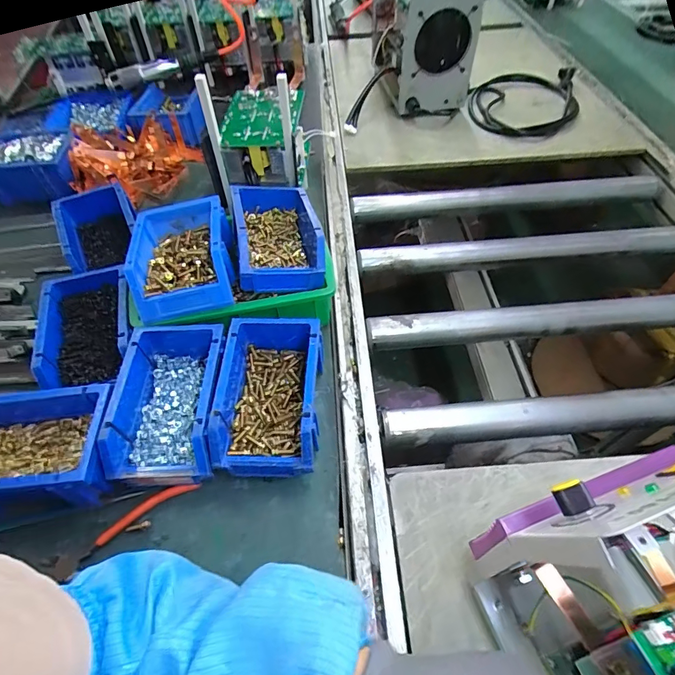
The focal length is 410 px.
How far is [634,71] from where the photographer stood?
105.4 cm

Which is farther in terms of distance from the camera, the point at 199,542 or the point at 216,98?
the point at 216,98

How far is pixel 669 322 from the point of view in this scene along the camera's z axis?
1.985ft

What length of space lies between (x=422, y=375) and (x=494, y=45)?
990mm

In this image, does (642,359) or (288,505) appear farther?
(642,359)

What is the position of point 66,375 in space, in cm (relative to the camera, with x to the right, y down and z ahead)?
(-30.2, 4.3, 45.5)

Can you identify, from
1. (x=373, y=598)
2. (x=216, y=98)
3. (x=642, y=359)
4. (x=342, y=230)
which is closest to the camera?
(x=373, y=598)

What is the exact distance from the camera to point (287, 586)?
0.250 meters

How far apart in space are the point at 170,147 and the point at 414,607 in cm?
82.2

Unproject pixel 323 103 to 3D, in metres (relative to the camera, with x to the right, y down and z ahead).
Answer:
(-0.033, -0.541, 0.944)

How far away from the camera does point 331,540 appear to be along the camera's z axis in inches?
15.32

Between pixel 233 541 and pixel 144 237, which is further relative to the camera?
pixel 144 237

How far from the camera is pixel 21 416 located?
1.390 feet

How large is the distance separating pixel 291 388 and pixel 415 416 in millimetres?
157

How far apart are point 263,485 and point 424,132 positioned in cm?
78.8

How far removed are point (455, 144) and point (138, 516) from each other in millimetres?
851

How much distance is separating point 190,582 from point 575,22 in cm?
174.2

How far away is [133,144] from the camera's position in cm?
76.3

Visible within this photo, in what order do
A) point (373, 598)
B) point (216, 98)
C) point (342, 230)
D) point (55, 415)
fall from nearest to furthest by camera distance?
1. point (373, 598)
2. point (55, 415)
3. point (342, 230)
4. point (216, 98)

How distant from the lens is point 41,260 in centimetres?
62.8

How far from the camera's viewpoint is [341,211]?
719mm

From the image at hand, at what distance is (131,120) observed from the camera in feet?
2.589

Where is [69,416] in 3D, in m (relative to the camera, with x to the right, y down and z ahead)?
(-0.282, 0.083, 0.429)
